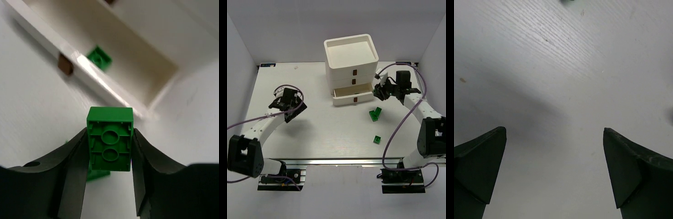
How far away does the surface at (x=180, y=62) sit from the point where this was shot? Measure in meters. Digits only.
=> 0.207
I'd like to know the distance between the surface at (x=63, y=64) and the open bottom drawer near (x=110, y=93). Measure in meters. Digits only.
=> 0.075
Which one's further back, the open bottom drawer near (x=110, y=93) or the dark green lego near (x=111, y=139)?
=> open bottom drawer
